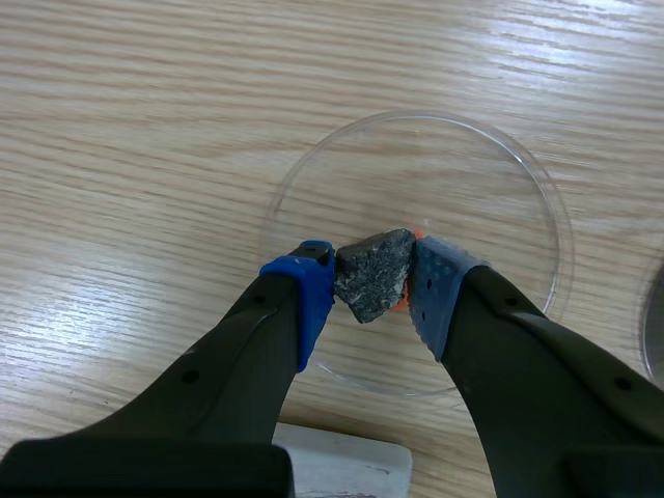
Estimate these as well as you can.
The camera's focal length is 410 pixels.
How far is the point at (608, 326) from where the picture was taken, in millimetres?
128
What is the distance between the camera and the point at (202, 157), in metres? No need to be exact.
0.13
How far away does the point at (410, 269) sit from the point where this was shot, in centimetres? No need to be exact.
14
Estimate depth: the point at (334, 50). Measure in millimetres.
119
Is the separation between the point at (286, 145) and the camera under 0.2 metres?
Yes
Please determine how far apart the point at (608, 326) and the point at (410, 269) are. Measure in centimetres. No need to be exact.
6
